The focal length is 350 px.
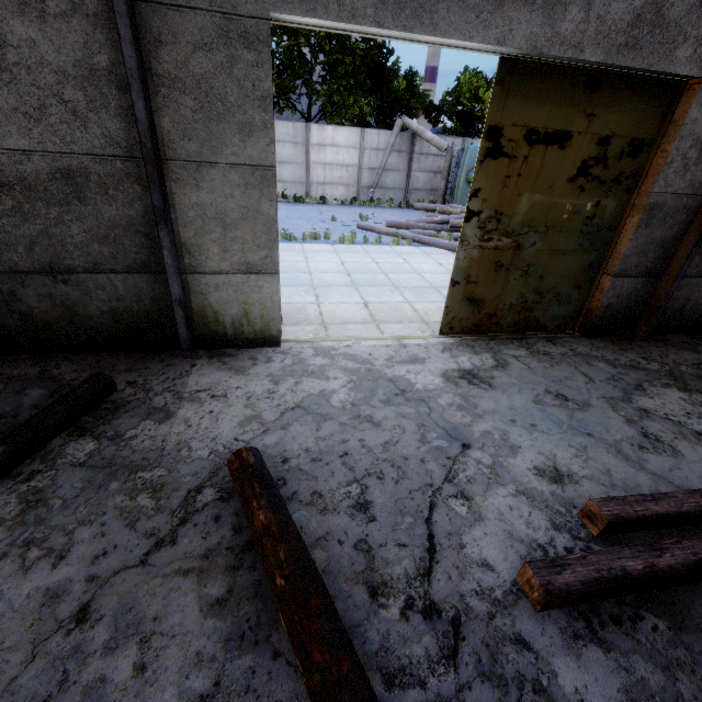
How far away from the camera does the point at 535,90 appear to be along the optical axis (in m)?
4.54

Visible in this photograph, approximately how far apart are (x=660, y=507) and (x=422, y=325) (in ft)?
14.3

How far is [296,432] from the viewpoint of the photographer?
12.9 feet

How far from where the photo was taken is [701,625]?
8.30 ft

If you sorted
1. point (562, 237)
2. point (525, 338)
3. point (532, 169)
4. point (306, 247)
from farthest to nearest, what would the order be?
point (306, 247) > point (525, 338) > point (562, 237) > point (532, 169)

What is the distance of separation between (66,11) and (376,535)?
5.54 meters

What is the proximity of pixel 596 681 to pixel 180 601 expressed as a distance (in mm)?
2759

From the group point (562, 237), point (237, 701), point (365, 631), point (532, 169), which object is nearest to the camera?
point (237, 701)

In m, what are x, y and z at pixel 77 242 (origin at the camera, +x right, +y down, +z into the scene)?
(-3.32, -1.31, 4.26)

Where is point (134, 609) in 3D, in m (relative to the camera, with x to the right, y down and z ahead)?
(-1.47, 1.75, 2.38)

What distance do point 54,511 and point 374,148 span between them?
21.0 meters

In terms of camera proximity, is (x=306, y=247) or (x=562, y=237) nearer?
(x=562, y=237)

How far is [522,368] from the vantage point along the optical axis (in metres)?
5.48

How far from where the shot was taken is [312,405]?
4.35 metres

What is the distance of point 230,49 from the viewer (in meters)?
3.63

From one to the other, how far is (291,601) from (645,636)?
2.48m

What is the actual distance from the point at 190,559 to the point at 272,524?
0.71m

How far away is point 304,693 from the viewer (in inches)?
81.5

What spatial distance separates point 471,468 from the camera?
365 cm

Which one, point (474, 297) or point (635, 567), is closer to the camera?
point (635, 567)

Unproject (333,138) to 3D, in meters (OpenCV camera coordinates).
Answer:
(-0.91, -11.40, 18.86)

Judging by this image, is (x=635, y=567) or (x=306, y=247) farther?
(x=306, y=247)

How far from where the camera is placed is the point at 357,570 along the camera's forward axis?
2691mm
